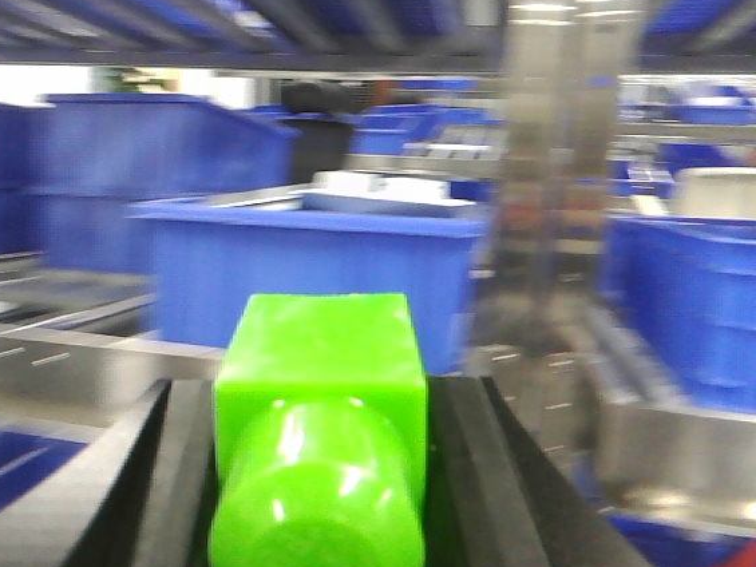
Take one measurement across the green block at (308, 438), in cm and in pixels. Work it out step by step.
True size: about 3.1 cm
Edge pixels: (216, 438), (427, 438)
Size in pixels = 427 - 216 = 211 px
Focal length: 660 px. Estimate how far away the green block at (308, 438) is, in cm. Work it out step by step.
Distance from the camera = focal length * true size / size in pixels = 660 * 3.1 / 211 = 9.7 cm
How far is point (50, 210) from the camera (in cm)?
111.6
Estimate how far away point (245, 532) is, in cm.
8.4
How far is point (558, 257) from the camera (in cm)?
68.9
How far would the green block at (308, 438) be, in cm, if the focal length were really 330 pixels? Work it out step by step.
Distance from the camera = focal length * true size / size in pixels = 330 * 3.1 / 211 = 4.8 cm
